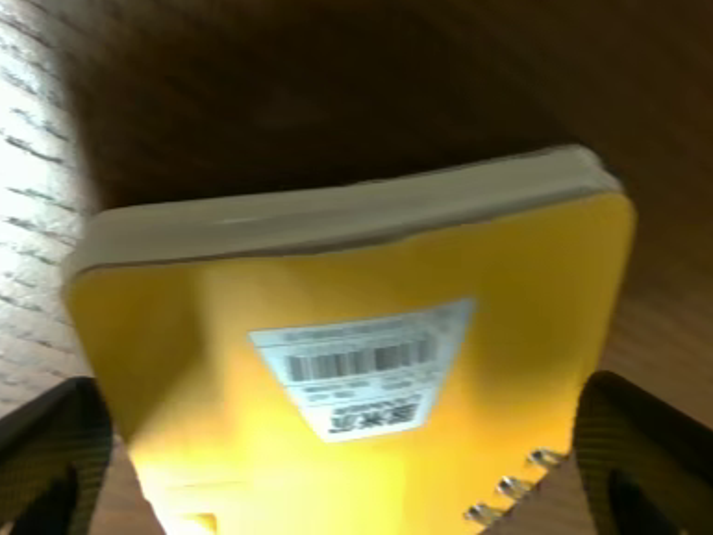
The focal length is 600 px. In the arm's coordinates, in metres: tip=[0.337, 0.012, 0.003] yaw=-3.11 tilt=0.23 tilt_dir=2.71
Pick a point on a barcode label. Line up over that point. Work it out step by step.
Barcode label: at (362, 332)
Spot straight below the gripper: (335, 419)
Error right in the picture ≈ 0.004 m
Error up in the picture ≈ 0.021 m
Picture right, in the arm's axes = (cos(yaw), sin(yaw)) = (cos(-3.11), sin(-3.11)) = (-1.000, -0.032)
Picture up, in the arm's axes = (-sin(yaw), cos(yaw)) = (0.032, -1.000)
Move = error right × picture right + error up × picture up = 0.004 × (-1.000, -0.032) + 0.021 × (0.032, -1.000) = (-0.003, -0.021) m
Goal = tip + move = (0.337, 0.012) + (-0.003, -0.021) = (0.334, -0.009) m
Length of the move = √((-0.003)² + (-0.021)²) = 0.021 m
Lined up before moving (within 0.02 m)? 0.021 ≥ 0.02, so no
